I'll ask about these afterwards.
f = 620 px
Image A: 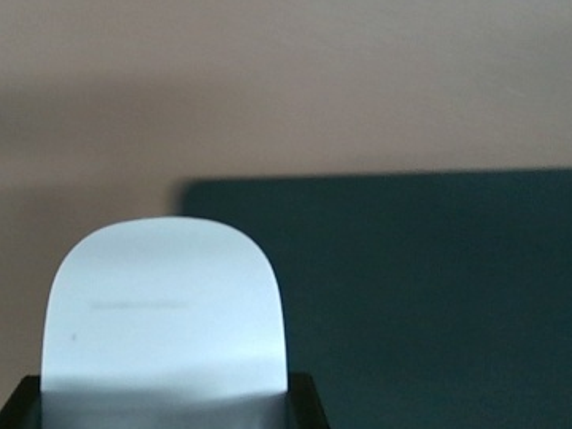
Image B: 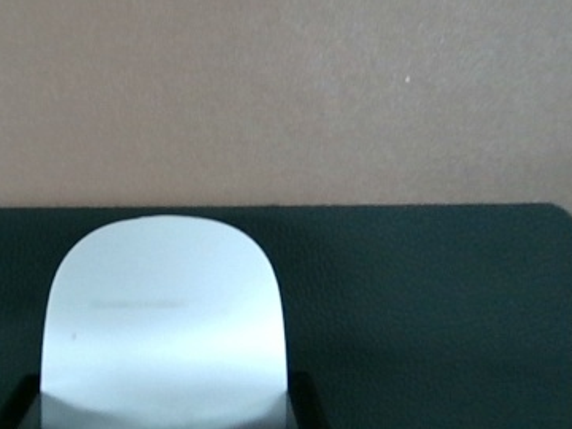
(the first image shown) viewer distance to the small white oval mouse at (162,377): 14.4 cm.
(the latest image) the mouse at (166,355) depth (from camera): 14.6 cm.
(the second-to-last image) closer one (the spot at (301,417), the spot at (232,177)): The spot at (301,417).
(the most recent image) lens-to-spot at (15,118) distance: 16.8 cm.
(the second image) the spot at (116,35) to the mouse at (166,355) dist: 8.9 cm.
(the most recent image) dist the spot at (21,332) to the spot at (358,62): 12.5 cm.
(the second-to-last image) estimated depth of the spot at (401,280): 30.9 cm.
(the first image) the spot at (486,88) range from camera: 28.6 cm.
